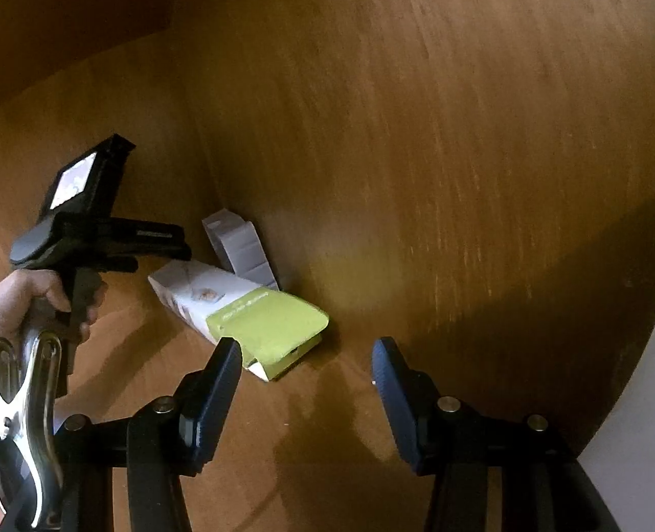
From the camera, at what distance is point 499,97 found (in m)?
0.054

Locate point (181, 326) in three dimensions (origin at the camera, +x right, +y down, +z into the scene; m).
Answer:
(-0.143, 0.060, 0.285)

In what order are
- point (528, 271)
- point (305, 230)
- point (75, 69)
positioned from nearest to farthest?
point (528, 271)
point (305, 230)
point (75, 69)

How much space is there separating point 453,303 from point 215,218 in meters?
0.282

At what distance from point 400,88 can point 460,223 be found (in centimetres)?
4.1

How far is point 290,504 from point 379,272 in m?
0.119

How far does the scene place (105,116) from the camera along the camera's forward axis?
27.4 centimetres

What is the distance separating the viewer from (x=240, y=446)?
156mm

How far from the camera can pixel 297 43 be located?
0.105 meters

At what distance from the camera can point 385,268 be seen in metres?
0.125

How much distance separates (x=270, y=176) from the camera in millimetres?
193

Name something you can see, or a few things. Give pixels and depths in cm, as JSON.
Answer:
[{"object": "white moulded packing insert", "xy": [240, 247], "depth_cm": 26.0}]

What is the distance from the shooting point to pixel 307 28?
9.5cm

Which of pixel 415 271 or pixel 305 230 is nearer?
pixel 415 271

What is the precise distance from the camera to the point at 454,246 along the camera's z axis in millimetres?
88

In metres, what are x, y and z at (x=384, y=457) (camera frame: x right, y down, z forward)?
(0.029, 0.094, 0.133)

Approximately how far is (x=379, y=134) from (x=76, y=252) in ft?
0.814
